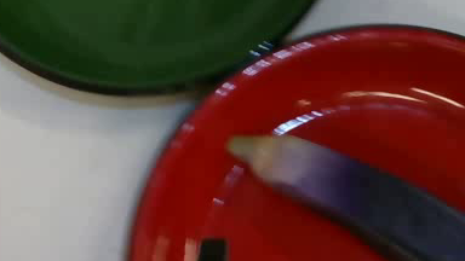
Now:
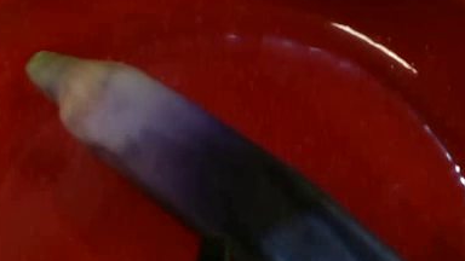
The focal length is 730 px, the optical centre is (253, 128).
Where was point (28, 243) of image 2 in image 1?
[247, 251]
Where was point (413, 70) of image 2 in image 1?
[464, 108]
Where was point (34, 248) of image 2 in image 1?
[251, 254]
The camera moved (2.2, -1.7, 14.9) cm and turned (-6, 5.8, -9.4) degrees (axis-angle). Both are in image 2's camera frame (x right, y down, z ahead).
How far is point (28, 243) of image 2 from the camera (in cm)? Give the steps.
In image 1: (247, 251)
Lens distortion: small
With the camera's turn undone = (247, 251) rotated by (6, -5.8, 9.4) degrees = (160, 166)
Disparity in x = 160 - 28 = 132 px
Pixels from centre = 160 - 253 = -93 px
Depth = (focal length * move right - pixels from centre * move ahead) / disparity = (730 * 2.2 - (-93) * 14.9) / 132 = (1606 - (-1385.7)) / 132 = 2991.7 / 132 = 22.7 cm
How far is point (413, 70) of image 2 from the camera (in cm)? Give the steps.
In image 1: (464, 108)
Lens distortion: small
With the camera's turn undone = (464, 108) rotated by (6, -5.8, 9.4) degrees = (394, 61)
Disparity in x = 394 - 413 = -19 px
Pixels from centre = 394 - 253 = 141 px
Depth = (focal length * move right - pixels from centre * move ahead) / disparity = (730 * 2.2 - 141 * 14.9) / (-19) = (1606 - 2100.9) / (-19) = -494.9 / (-19) = 26.0 cm
